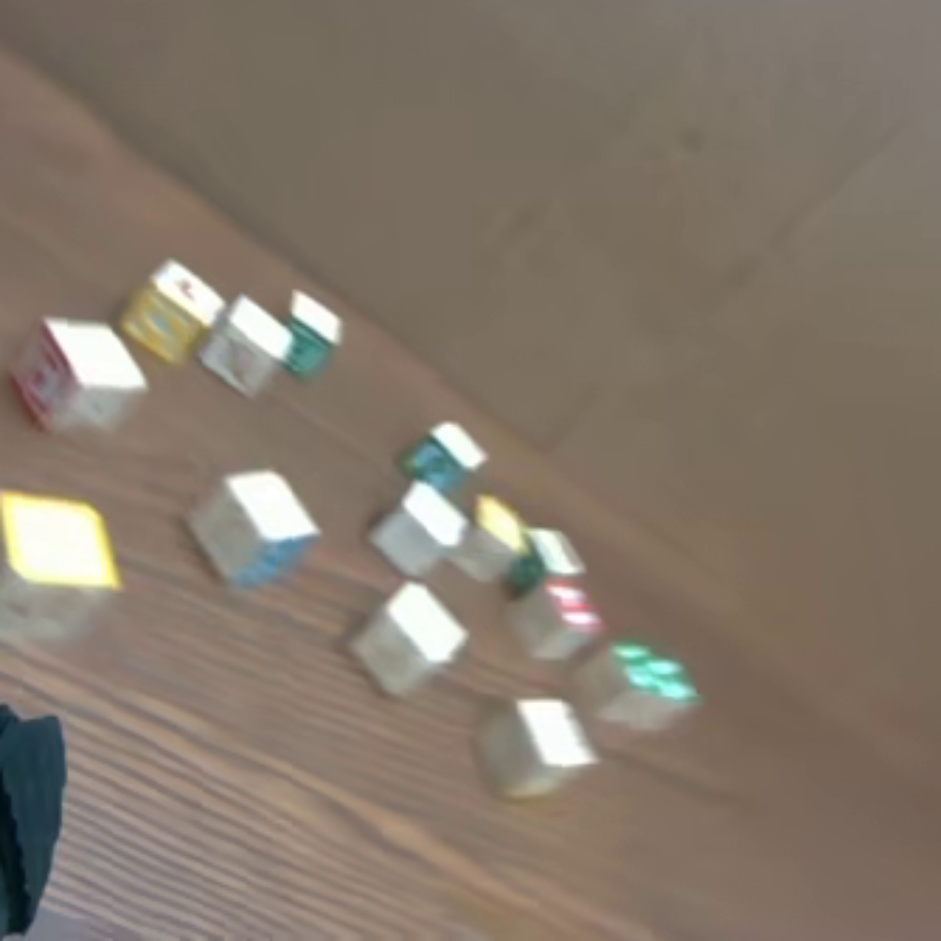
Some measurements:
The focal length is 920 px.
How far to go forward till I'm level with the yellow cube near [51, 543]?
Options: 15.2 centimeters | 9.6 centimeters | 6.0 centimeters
15.2 centimeters
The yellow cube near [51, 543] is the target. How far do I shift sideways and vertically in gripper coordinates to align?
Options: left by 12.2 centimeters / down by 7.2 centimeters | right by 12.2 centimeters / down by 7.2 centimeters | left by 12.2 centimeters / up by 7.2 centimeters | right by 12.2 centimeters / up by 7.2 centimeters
left by 12.2 centimeters / down by 7.2 centimeters
